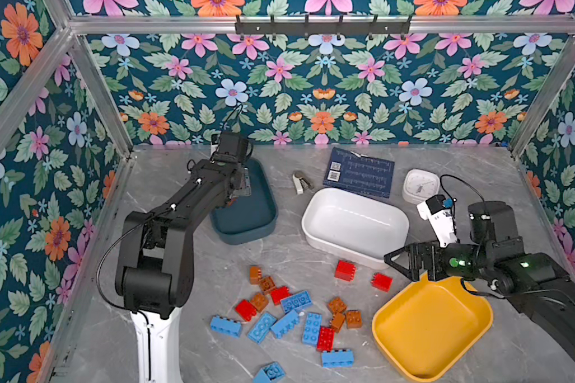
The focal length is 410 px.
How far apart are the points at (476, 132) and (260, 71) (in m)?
0.66
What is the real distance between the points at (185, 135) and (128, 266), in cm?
71.9
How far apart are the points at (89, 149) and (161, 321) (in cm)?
68.8
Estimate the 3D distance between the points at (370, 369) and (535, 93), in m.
0.84
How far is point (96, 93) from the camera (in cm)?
107.1
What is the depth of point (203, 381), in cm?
82.4
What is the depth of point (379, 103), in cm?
114.7
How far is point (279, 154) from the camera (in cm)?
121.1
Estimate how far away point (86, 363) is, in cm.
84.2
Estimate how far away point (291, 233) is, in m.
1.04
